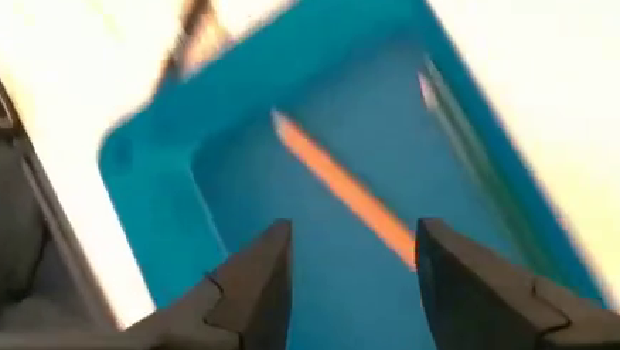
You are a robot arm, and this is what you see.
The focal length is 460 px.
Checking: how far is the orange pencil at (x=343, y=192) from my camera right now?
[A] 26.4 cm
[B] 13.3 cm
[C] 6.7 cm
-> [A] 26.4 cm
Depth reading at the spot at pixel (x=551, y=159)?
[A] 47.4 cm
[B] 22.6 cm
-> [B] 22.6 cm
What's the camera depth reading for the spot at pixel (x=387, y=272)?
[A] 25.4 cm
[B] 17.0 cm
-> [A] 25.4 cm
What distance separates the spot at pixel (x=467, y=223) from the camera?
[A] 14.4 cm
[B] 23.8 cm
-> [B] 23.8 cm
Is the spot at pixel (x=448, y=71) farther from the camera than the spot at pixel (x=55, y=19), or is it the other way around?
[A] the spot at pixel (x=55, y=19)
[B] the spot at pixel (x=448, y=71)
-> [A] the spot at pixel (x=55, y=19)
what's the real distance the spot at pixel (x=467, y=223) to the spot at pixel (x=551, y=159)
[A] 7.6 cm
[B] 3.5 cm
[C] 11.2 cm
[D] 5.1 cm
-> [D] 5.1 cm
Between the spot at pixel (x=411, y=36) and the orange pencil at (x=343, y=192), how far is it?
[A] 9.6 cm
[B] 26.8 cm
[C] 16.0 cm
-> [A] 9.6 cm
